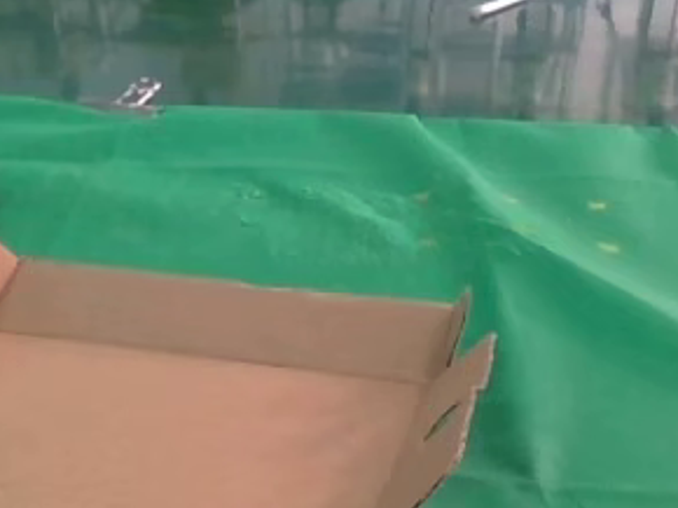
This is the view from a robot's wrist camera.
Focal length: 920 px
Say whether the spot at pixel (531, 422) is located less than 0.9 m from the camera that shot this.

Yep

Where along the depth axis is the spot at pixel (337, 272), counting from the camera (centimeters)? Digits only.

51.1

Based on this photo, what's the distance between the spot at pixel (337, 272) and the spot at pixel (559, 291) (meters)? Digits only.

0.121

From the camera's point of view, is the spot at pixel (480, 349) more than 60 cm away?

Nope

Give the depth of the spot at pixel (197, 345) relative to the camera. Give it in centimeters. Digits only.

43.8

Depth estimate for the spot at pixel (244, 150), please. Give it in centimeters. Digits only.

66.9

